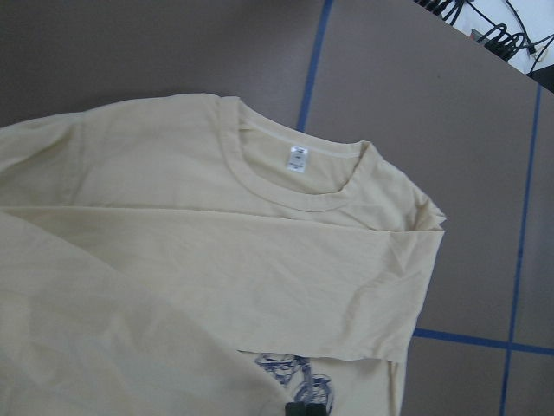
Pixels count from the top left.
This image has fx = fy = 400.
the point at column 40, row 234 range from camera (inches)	10.0
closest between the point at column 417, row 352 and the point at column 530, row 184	point at column 417, row 352
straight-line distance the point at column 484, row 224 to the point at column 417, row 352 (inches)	8.0
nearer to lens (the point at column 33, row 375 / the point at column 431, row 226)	point at column 33, row 375
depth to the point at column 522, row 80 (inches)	24.1
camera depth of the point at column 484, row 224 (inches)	21.7
